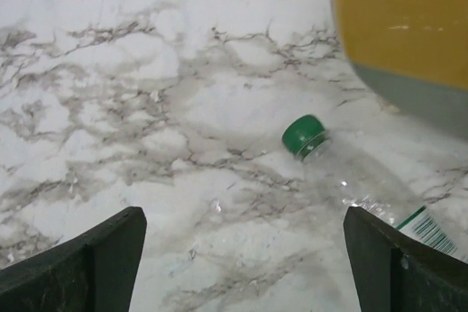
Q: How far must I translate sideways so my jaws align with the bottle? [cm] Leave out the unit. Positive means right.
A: 8.0
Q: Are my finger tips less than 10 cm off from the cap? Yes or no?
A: no
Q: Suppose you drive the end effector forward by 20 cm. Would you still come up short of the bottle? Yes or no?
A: no
